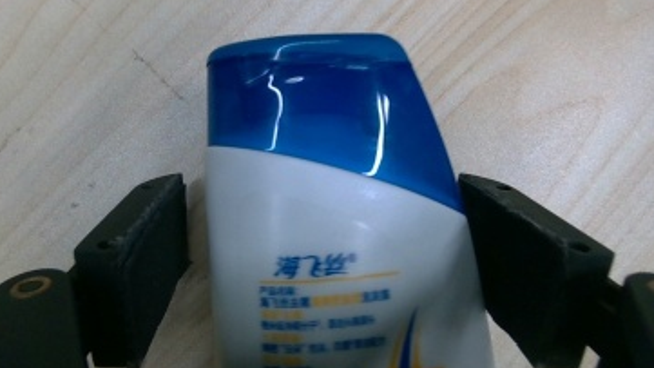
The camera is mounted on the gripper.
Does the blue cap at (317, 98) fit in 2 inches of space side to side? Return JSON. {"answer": true}
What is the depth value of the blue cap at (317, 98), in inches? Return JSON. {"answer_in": 3}
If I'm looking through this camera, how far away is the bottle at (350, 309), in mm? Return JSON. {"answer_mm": 70}
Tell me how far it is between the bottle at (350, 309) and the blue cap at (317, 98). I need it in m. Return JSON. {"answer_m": 0.04}
